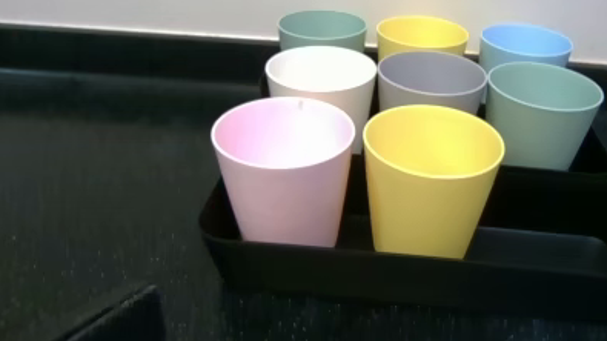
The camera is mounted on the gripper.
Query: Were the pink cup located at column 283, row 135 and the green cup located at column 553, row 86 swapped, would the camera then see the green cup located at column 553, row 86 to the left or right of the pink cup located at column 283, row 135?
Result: Left.
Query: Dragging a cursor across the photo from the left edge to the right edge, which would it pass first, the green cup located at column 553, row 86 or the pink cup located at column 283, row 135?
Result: The pink cup.
